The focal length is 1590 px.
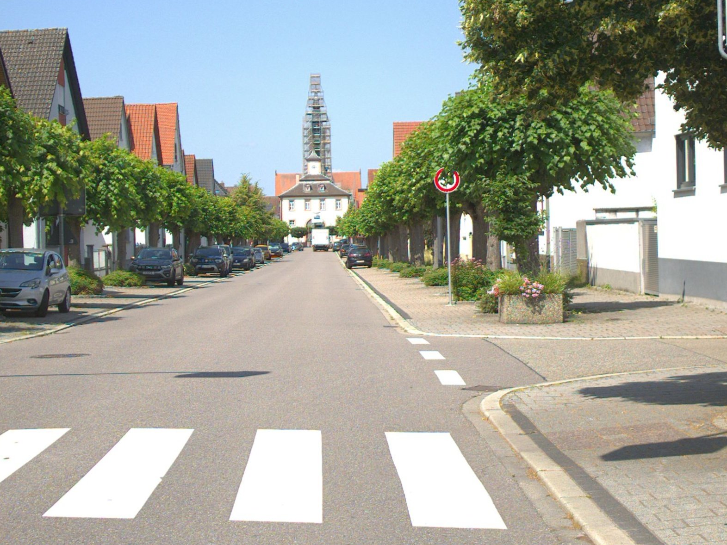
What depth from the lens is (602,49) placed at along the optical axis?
12.5 m

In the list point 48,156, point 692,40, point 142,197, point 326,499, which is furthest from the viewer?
point 142,197

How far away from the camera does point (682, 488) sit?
31.8 ft

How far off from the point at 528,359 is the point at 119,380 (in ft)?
18.3

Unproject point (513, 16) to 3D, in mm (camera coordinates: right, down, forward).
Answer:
(1169, -1985, 12378)

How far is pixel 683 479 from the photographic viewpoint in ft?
33.1

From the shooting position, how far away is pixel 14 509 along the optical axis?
8998mm

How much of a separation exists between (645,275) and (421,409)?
24392mm

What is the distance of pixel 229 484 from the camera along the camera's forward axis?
997 centimetres

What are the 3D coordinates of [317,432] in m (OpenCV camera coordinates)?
(-0.37, 1.27, 12.68)

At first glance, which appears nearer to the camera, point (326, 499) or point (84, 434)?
point (326, 499)

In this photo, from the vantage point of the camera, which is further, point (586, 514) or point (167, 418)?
point (167, 418)

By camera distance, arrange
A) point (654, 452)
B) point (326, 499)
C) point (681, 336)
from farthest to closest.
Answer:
point (681, 336), point (654, 452), point (326, 499)

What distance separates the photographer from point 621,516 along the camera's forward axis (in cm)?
897

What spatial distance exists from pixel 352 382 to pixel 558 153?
12322mm

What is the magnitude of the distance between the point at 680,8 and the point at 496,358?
30.7 ft

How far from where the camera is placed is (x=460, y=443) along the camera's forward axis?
12159 mm

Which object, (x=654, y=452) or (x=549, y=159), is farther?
(x=549, y=159)

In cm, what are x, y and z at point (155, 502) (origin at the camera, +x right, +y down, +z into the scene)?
(-122, 135, 933)

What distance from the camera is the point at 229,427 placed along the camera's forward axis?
12998mm

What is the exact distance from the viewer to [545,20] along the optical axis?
12.4 meters

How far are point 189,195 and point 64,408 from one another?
181ft

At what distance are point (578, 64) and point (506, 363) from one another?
757 centimetres
